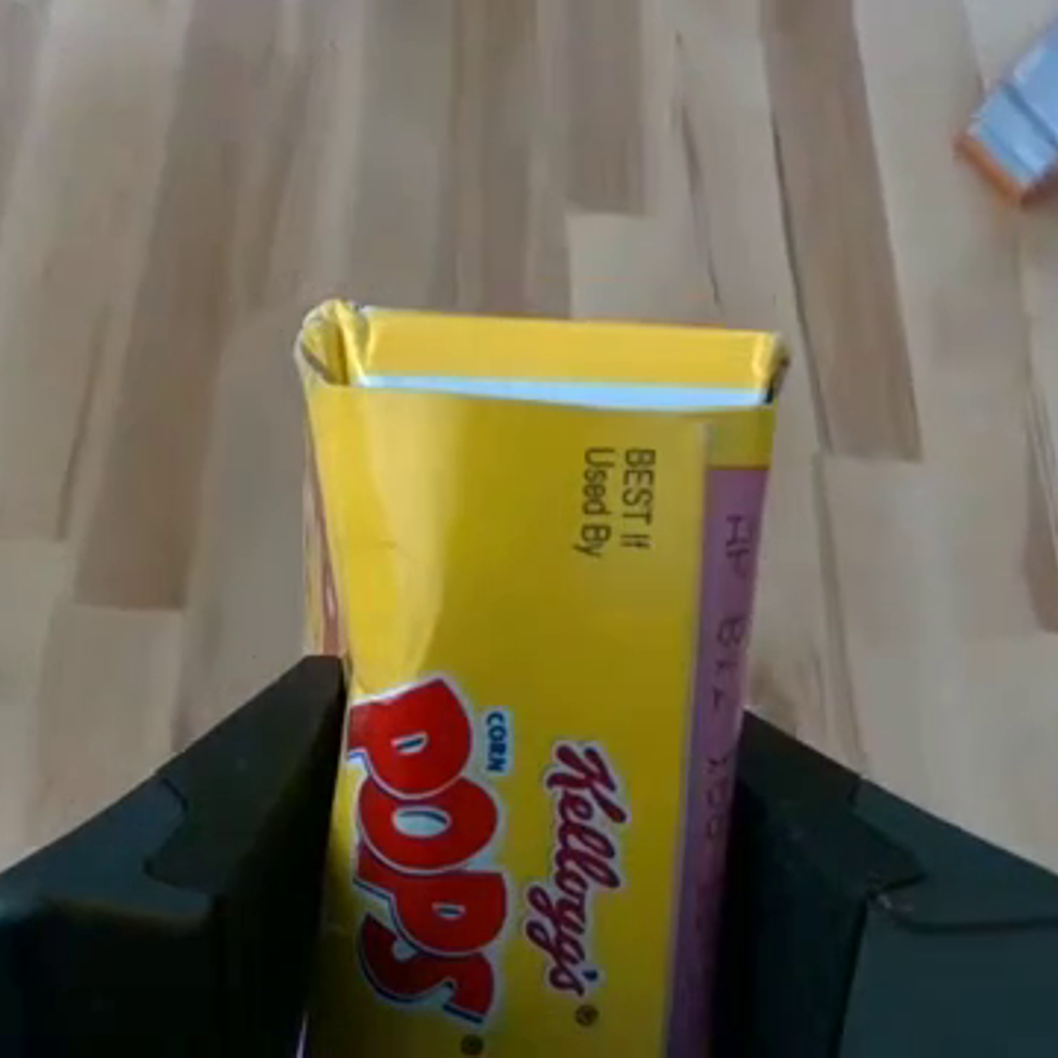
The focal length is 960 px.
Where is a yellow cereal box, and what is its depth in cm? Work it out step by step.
Position in the image: (545, 451)
Edge pixels: (351, 680), (742, 680)
Size in the image = 742 − 351 = 391 px
Real size ≈ 2.8 cm
Depth = focal length × real size / size in the image = 960 × 2.8 / 391 = 6.9 cm
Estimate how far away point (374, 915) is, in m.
0.068
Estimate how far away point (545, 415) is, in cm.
6.4
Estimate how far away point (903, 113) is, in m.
0.411
